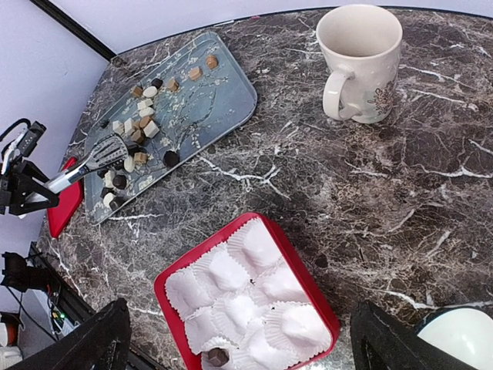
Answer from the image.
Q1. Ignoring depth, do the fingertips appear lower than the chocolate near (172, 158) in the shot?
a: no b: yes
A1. b: yes

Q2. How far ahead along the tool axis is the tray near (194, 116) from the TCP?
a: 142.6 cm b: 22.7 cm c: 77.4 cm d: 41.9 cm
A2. d: 41.9 cm

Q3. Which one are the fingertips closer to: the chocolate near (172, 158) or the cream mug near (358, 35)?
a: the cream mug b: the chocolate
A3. a: the cream mug

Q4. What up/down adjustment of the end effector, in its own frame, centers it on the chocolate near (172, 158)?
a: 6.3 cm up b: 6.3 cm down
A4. b: 6.3 cm down

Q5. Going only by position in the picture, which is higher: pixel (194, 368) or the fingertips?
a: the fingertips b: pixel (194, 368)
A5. a: the fingertips

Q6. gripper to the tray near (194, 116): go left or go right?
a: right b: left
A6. b: left

